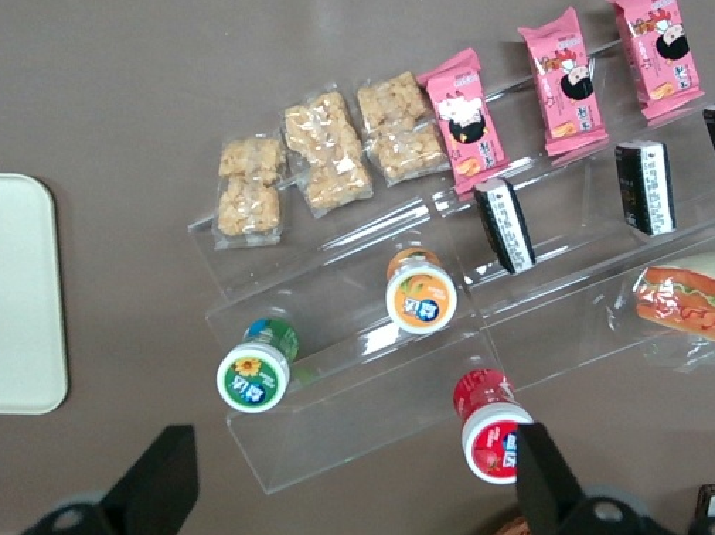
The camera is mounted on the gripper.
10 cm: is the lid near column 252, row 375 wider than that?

no

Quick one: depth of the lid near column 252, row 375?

Close to 17.1 in.

